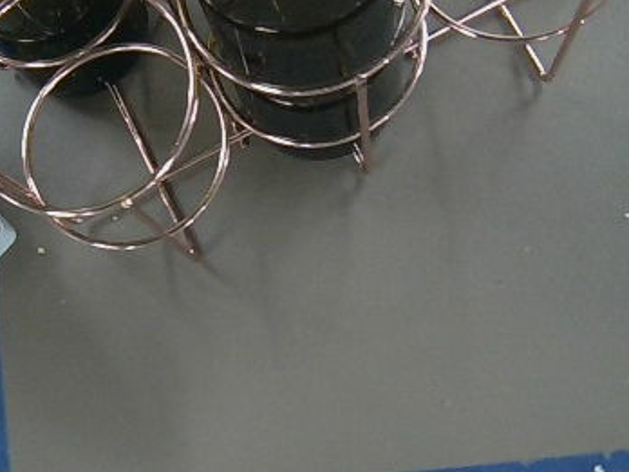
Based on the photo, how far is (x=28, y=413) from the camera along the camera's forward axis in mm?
378

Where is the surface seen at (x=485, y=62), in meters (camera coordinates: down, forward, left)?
(-0.078, 0.397, -0.076)

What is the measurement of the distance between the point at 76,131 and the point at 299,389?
0.541 ft

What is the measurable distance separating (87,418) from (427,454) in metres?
0.154

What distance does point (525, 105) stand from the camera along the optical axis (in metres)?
0.392

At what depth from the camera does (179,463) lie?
36.9 cm

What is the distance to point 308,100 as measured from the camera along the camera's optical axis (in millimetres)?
319

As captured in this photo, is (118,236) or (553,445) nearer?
(553,445)

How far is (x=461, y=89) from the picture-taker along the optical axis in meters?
0.395

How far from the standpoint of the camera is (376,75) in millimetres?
318

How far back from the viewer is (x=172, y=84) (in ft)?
1.331

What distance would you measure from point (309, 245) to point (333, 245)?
0.42 inches

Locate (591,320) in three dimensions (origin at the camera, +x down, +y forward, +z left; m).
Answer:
(0.037, 0.371, -0.117)

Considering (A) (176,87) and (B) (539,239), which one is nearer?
(B) (539,239)

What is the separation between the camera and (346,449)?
0.366 metres

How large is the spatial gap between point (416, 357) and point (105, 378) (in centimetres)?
14.2

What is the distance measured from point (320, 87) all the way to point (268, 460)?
16.6cm

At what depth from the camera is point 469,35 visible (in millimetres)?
391

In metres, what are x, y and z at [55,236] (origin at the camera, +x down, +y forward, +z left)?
(0.000, 0.394, 0.124)

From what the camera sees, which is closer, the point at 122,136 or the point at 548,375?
the point at 548,375

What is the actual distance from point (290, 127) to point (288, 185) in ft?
0.167
